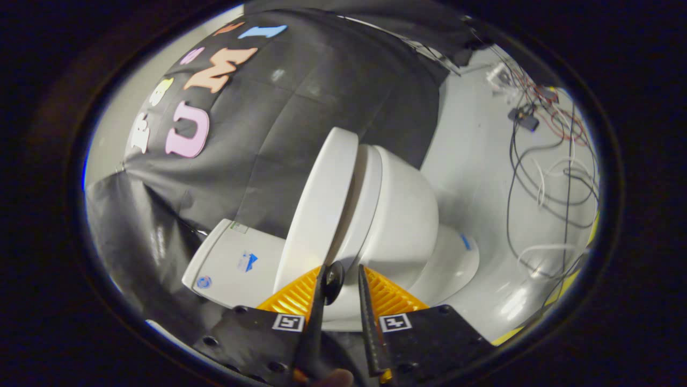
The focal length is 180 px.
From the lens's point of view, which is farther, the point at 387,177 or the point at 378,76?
the point at 378,76

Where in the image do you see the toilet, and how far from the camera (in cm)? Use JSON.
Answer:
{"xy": [408, 226], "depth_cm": 17.4}

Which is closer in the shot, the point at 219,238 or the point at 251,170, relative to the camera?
the point at 219,238

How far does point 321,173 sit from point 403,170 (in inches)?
4.09

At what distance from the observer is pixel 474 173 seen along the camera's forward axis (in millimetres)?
469

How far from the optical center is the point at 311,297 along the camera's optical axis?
0.317ft

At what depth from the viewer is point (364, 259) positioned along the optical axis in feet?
0.523

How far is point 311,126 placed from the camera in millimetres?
599

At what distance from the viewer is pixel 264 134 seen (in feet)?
1.914

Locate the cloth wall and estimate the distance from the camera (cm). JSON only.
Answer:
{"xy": [322, 97], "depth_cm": 55.8}

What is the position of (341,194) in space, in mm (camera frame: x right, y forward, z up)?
(-6, 156, 6)

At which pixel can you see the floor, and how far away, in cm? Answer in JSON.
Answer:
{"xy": [483, 161], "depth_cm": 44.0}

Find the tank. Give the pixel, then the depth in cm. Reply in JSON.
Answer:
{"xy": [231, 263], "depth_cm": 37.8}

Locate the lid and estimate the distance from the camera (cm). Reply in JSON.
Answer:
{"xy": [319, 215], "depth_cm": 15.0}

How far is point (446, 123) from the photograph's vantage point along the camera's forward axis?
2.145 feet

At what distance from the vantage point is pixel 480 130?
46.4cm

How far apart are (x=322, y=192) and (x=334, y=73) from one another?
0.681 meters

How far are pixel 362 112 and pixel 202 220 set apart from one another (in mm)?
930

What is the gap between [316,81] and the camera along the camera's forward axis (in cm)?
52.6

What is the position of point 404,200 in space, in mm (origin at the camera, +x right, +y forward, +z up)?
(60, 180, 0)

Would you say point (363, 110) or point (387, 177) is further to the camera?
point (363, 110)

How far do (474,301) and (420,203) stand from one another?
1.358ft
